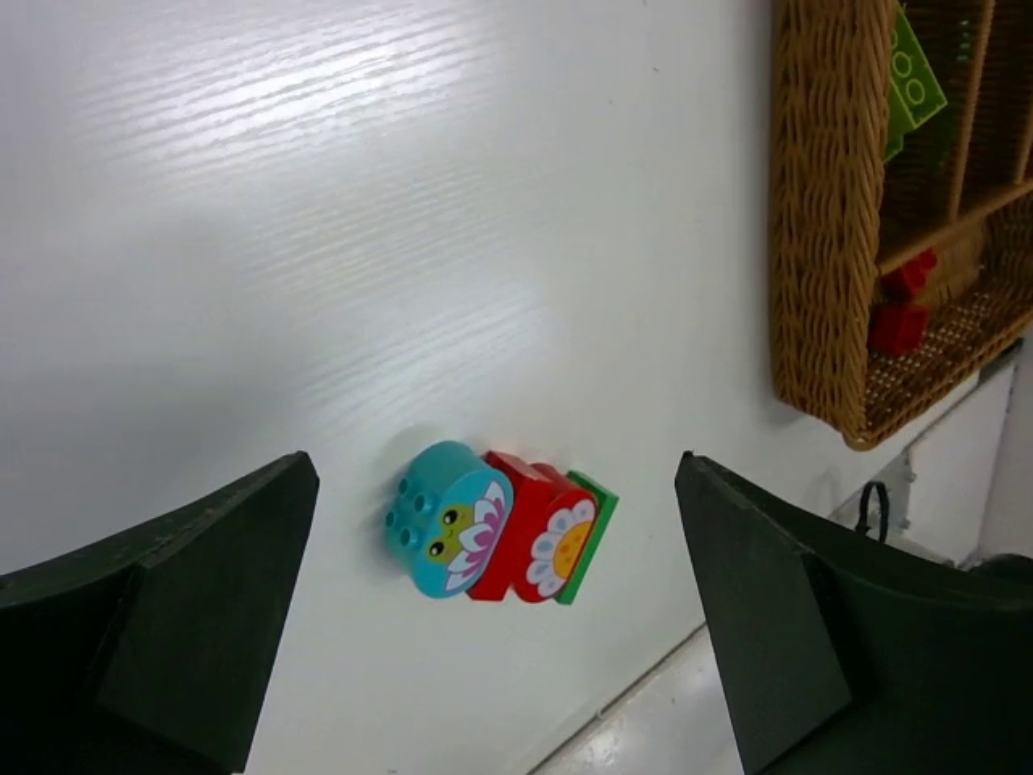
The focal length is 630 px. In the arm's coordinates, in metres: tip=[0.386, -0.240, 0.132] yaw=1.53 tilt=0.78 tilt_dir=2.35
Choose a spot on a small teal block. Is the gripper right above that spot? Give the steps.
Small teal block: at (446, 517)
Going straight down, the gripper lands at: (327, 353)
Offset right in the image ≈ 0.033 m
Offset up in the image ≈ -0.072 m
Image right, in the arm's axes = (cos(yaw), sin(yaw)) = (cos(1.53), sin(1.53)) = (0.041, 0.999)
Image up, in the arm's axes = (-sin(yaw), cos(yaw)) = (-0.999, 0.041)
Move = offset right * image right + offset up * image up = 0.033 * (0.041, 0.999) + (-0.072) * (-0.999, 0.041) = (0.073, 0.030) m
Goal = tip + move = (0.386, -0.240) + (0.073, 0.030) = (0.459, -0.210) m
Distance to move = sqrt(0.073^2 + 0.030^2) = 0.079 m
Lined up (within 0.02 m)? 0.079 >= 0.02, so no
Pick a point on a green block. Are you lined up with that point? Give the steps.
Green block: at (607, 501)
Going straight down, the gripper lands at: (327, 353)
Offset right in the image ≈ 0.125 m
Offset up in the image ≈ -0.094 m
Image right, in the arm's axes = (cos(yaw), sin(yaw)) = (cos(1.53), sin(1.53)) = (0.041, 0.999)
Image up, in the arm's axes = (-sin(yaw), cos(yaw)) = (-0.999, 0.041)
Move = offset right * image right + offset up * image up = 0.125 * (0.041, 0.999) + (-0.094) * (-0.999, 0.041) = (0.099, 0.121) m
Goal = tip + move = (0.386, -0.240) + (0.099, 0.121) = (0.485, -0.119) m
Distance to move = sqrt(0.099^2 + 0.121^2) = 0.156 m
Lined up (within 0.02 m)? 0.156 >= 0.02, so no
